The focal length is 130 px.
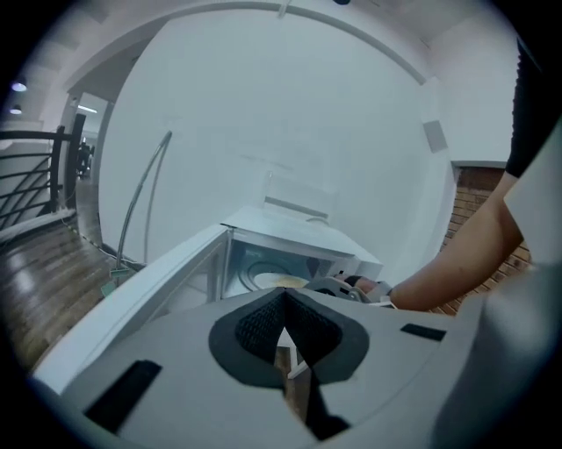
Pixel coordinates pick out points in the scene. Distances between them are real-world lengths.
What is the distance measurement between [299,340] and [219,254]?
21.8 cm

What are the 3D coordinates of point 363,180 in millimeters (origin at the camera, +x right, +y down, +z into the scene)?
(423, -226, 607)

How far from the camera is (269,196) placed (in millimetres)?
573

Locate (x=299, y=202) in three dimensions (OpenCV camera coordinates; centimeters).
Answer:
(7.4, -9.6, 58.3)

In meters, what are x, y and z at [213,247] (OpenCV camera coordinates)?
(-0.119, 0.042, 0.213)

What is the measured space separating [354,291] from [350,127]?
732 millimetres

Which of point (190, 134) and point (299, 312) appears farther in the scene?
point (190, 134)

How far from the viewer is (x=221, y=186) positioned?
21.94 inches

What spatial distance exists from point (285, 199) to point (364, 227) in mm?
469

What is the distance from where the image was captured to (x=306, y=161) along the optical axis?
22.24 inches

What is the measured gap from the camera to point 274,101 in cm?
48.1

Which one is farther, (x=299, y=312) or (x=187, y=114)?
(x=187, y=114)

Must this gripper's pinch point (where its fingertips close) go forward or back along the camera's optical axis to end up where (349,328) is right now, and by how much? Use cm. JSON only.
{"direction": "back", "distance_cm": 5.9}

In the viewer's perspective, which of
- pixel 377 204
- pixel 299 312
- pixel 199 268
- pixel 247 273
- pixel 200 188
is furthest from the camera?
pixel 377 204

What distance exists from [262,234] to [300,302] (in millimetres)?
215

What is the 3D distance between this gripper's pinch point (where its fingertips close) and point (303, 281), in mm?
396

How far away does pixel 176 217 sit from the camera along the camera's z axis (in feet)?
1.858

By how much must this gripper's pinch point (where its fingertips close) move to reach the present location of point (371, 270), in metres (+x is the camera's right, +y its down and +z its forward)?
(0.237, 0.077, 0.206)

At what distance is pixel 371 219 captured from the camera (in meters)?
0.661

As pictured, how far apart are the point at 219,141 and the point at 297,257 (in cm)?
63.2

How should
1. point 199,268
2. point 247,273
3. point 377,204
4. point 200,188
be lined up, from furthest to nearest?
1. point 377,204
2. point 200,188
3. point 247,273
4. point 199,268

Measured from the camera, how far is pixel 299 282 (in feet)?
1.473

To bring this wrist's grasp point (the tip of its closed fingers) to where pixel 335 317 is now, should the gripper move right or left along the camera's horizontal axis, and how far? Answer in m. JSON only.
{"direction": "right", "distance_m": 0.022}

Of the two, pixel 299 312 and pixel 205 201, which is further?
pixel 205 201

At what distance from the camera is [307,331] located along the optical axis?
0.245 ft

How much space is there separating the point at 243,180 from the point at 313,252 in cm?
43.6

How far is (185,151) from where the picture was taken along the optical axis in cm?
49.9
